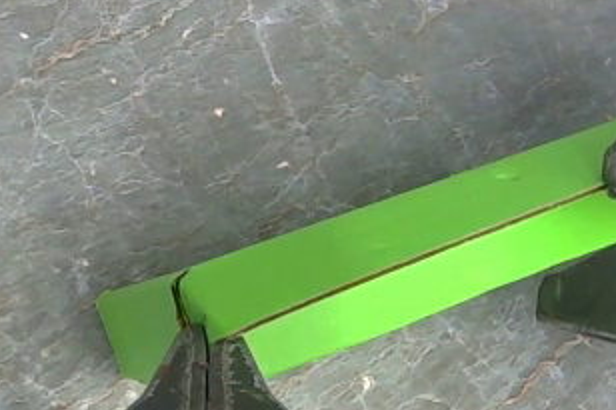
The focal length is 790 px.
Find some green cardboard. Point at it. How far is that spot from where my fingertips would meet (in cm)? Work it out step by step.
Where the fingertips would meet: pixel (207, 355), depth ≈ 14.9 cm
Green cardboard: pixel (313, 291), depth ≈ 14.2 cm
Forward = object depth - fingertip depth = 14.2 - 14.9 = -0.7 cm
Right of the fingertips ≈ 1.9 cm
Down from the fingertips ≈ -1.2 cm
Straight-line distance = √(forward² + right² + down²) = √((-0.7)² + 1.9² + (-1.2)²) = 2.4 cm
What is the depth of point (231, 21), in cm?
25.2
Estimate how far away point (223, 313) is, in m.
0.138
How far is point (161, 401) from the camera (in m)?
0.109
